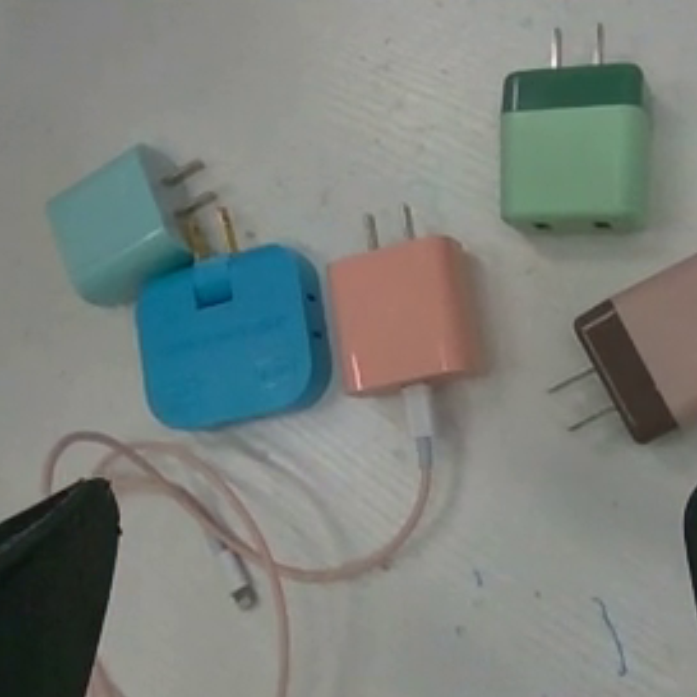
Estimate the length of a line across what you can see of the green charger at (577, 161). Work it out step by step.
Physical size ≈ 4.7 cm
Edges: (577, 65), (577, 231)
Size in the image = 231 − 65 = 166 px
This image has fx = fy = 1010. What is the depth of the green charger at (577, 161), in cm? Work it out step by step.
Depth = focal length × physical size / size in the image = 1010 × 4.7 / 166 = 28.6 cm
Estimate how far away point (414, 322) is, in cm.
29.9
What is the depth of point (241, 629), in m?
0.344
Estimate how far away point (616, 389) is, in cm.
27.6
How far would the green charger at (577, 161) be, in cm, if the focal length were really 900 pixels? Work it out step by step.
Depth = focal length × physical size / size in the image = 900 × 4.7 / 166 = 25.5 cm
